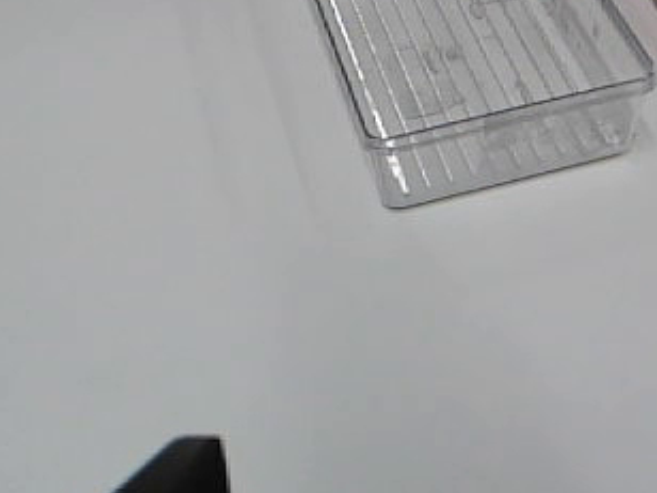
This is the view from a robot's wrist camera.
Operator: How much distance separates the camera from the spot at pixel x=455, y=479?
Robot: 388 mm.
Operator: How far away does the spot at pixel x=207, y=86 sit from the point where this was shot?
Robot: 541 mm.
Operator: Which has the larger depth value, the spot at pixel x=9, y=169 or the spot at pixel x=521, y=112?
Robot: The spot at pixel x=9, y=169.
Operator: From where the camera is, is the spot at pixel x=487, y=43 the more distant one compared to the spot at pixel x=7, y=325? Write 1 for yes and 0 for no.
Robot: 1
